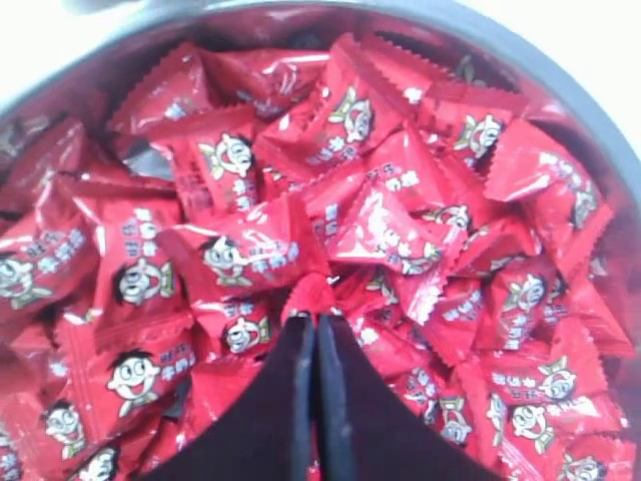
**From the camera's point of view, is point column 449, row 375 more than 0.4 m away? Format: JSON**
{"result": false}

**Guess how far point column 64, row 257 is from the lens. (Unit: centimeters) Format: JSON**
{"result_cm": 12}

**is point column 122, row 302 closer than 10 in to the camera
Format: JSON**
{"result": true}

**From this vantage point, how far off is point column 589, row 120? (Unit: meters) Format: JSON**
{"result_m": 0.14}

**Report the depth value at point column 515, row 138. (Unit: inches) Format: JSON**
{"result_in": 6}

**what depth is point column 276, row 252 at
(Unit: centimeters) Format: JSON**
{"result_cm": 13}

